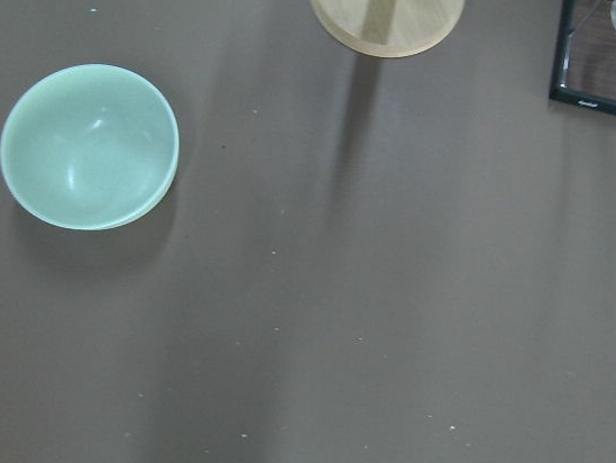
Operator: Need depth of point column 552, row 434 from the camera. In mm, please.
Robot: 414
Operator: How far from the camera would you say point column 429, row 274 is? In mm, please.
Robot: 443
Operator: How much farther than point column 137, row 359 is point column 584, row 69 from the camera? In mm, please.
Robot: 64
Operator: From the camera's point of view, is point column 467, row 74 more than 1200mm away? (Y/N)
Robot: N
Operator: Give me the direct distance from point column 137, row 359 to point column 121, row 196. In mm, please.
Robot: 138
Operator: Tell me how far into the scene point column 121, row 196 sits, measured from the camera. In mm, please.
Robot: 448
Operator: how far away is point column 35, row 225 from the camera in this shot
In mm, please.
Robot: 445
